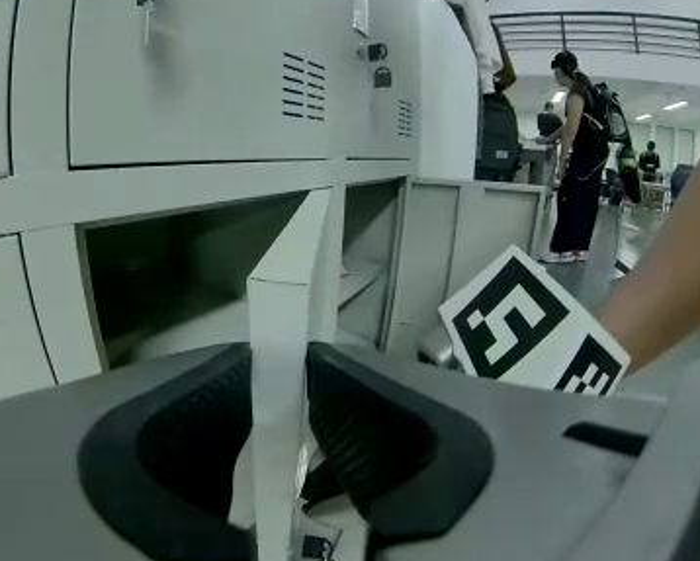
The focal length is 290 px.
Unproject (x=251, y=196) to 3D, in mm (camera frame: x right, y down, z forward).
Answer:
(-85, -71, 238)

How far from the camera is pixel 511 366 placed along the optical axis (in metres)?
0.160

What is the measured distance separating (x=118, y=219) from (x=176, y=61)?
0.384 feet

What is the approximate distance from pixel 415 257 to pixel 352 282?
146mm

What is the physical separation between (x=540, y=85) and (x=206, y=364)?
7296mm

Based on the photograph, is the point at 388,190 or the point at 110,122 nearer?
the point at 110,122

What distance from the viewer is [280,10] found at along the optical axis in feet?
0.634

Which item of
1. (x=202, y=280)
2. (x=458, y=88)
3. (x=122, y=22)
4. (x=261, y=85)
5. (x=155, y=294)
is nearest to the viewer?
(x=122, y=22)

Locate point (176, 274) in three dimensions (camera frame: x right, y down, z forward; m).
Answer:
(-0.363, 0.002, 0.567)

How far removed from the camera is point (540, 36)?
4449 mm

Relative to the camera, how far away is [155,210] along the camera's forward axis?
0.166 meters

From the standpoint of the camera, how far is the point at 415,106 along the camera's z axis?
0.536 m

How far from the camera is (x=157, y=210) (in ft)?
0.550

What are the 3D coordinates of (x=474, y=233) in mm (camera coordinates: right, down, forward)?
(254, -87, 600)

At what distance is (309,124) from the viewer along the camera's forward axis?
10.90 inches

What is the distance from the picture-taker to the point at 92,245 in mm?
447

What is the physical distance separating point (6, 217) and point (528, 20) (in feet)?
25.577

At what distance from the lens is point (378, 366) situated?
9.8cm

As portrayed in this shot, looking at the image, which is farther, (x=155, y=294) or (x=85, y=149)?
(x=155, y=294)

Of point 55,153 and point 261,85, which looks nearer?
point 55,153

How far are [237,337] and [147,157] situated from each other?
32.4cm

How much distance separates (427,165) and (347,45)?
0.372 m

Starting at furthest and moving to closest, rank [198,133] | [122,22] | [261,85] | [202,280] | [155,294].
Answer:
1. [202,280]
2. [155,294]
3. [261,85]
4. [198,133]
5. [122,22]
